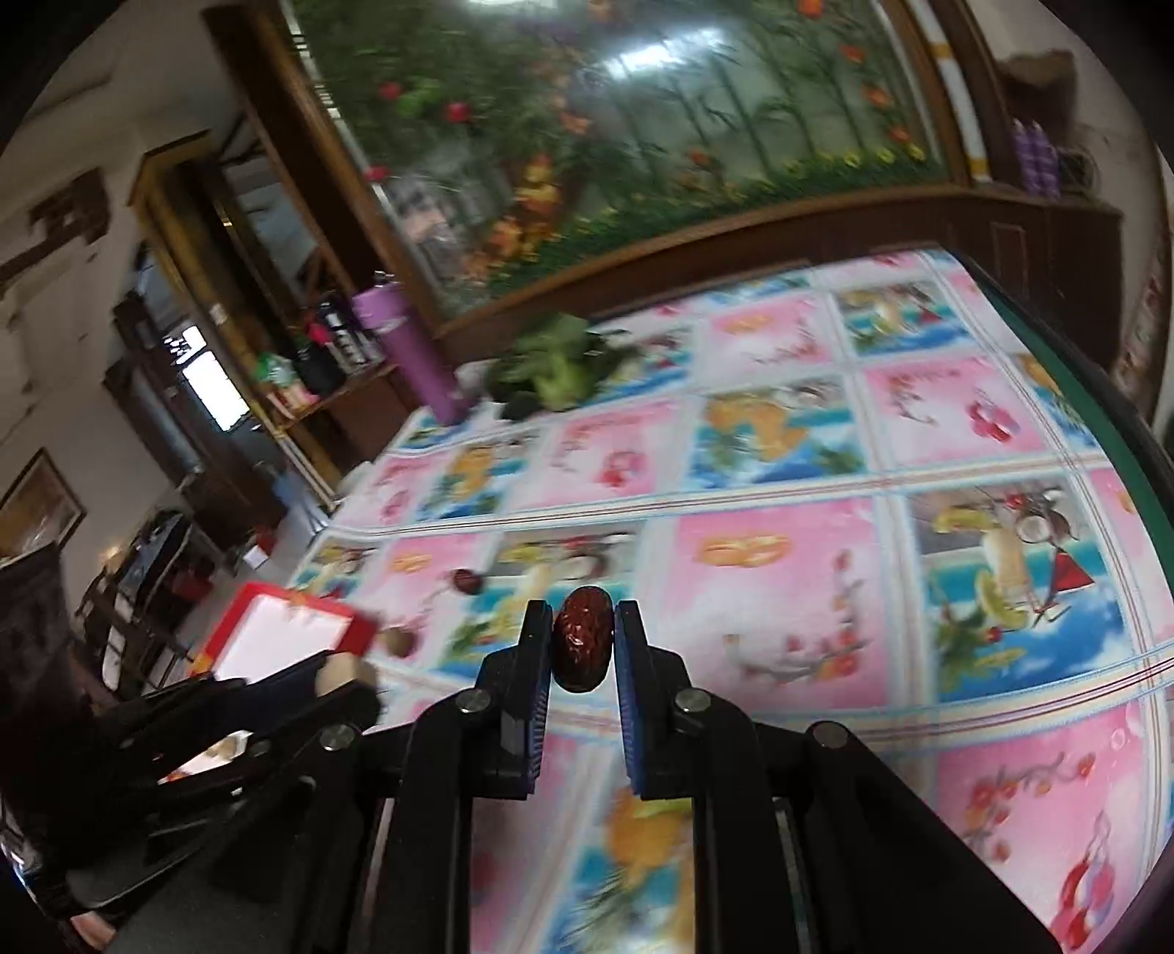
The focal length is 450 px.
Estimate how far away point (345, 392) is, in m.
1.562
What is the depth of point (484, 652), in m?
0.273
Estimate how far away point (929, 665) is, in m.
0.146
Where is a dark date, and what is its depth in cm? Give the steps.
Location: (585, 624)
Edge pixels: (578, 692), (587, 586)
Span in the image = √((587 − 578)² + (692 − 586)²) = 106 px
Actual span ≈ 3.0 cm
Depth = focal length × actual span ÷ span in the image = 450 × 3.0 ÷ 106 = 12.7 cm
